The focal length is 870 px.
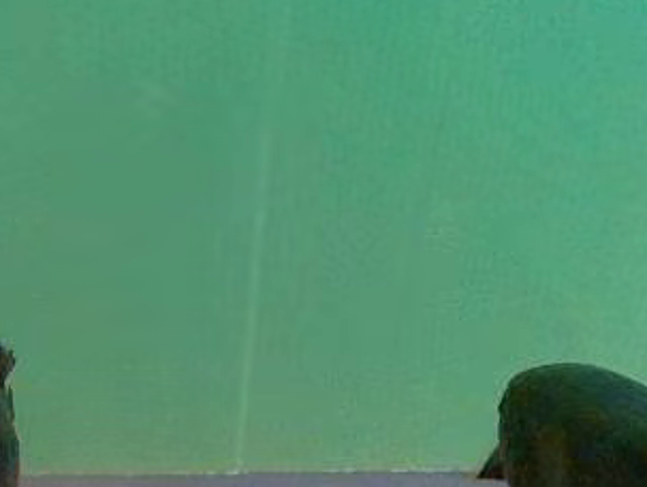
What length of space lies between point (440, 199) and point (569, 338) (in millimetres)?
60

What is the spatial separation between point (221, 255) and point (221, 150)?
0.093 ft

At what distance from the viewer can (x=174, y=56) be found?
200 millimetres

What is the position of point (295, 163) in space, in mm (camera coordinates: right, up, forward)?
(-7, 19, 217)

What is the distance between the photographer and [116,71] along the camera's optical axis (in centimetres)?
19.9

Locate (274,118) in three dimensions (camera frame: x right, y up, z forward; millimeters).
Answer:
(-12, 29, 211)

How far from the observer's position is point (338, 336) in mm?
241

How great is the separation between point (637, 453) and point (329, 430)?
184 millimetres

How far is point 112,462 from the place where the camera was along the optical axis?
24.9 centimetres

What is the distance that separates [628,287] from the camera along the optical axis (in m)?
0.250

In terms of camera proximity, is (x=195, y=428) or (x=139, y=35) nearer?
(x=139, y=35)

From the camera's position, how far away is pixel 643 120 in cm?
22.8

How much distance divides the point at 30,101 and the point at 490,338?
0.456ft

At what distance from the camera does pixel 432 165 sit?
0.734 ft

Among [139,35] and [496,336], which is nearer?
[139,35]

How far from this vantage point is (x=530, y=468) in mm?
95

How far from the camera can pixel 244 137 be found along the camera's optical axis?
21.1 centimetres

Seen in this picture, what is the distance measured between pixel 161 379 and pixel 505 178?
105 mm

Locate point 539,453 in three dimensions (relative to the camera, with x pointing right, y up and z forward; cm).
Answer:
(2.2, -2.2, 9.3)

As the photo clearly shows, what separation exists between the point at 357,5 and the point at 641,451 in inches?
5.72
